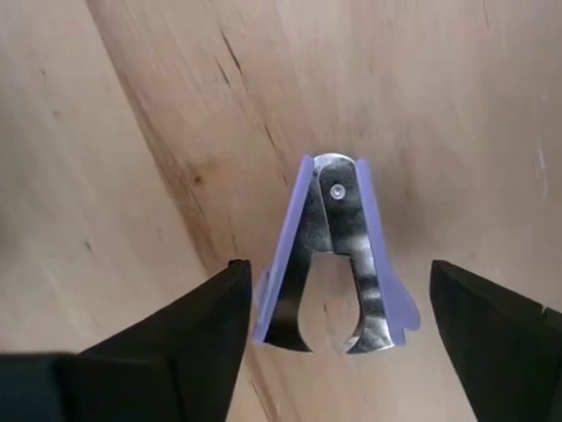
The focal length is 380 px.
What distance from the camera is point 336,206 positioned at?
0.336 feet

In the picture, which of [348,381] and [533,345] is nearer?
[533,345]

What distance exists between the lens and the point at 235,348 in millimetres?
91

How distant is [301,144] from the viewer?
0.112 metres

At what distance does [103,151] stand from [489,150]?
0.115 meters

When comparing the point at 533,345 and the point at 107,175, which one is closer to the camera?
the point at 533,345

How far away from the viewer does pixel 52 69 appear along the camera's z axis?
10.7 cm

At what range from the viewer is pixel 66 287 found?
123 millimetres

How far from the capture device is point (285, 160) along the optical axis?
0.113 meters

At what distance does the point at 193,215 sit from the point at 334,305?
0.177ft

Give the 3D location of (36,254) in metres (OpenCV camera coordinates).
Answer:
(-0.074, 0.013, 0.120)

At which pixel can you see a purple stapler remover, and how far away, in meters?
(337, 220), 0.103 meters

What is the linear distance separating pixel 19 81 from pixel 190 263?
68 mm

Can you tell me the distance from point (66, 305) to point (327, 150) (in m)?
0.095

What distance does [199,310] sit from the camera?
0.075 m

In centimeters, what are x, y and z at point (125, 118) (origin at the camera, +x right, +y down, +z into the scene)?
(-4.4, -2.6, 11.0)

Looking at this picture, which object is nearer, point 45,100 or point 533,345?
point 533,345

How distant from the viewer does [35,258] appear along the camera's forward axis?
12.0 cm
